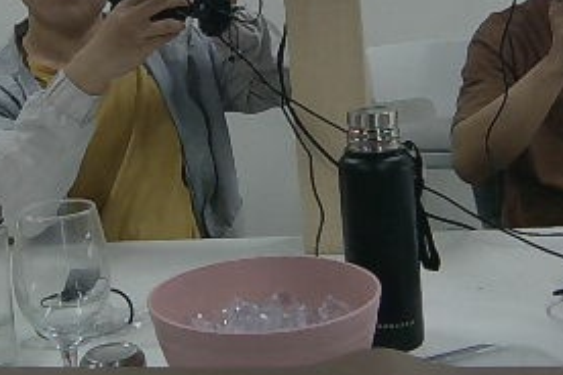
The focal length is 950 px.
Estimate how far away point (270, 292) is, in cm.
87.5
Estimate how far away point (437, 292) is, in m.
1.045
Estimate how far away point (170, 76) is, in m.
1.507
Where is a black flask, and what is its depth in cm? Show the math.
Pixel: (378, 180)
Edge pixels: (344, 231), (417, 226)
Size in the image = √((417 - 344)² + (231 - 226)²) = 73 px
Real size ≈ 6.7 cm
Depth = focal length × real size / size in the image = 950 × 6.7 / 73 = 87.2 cm
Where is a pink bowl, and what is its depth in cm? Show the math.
Pixel: (207, 290)
Edge pixels: (151, 311), (376, 311)
Size in the image = 376 - 151 = 225 px
Real size ≈ 19.0 cm
Depth = focal length × real size / size in the image = 950 × 19.0 / 225 = 80.2 cm
